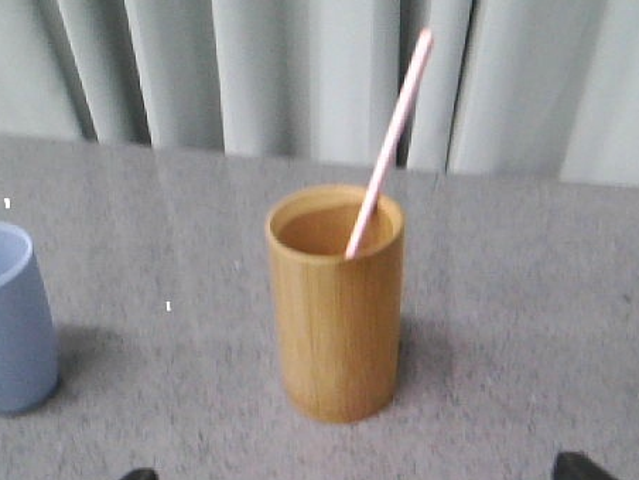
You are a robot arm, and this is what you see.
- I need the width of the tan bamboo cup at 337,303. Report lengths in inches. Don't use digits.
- three inches
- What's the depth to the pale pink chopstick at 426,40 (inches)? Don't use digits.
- sixteen inches
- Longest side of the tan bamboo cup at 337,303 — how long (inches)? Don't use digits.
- six inches
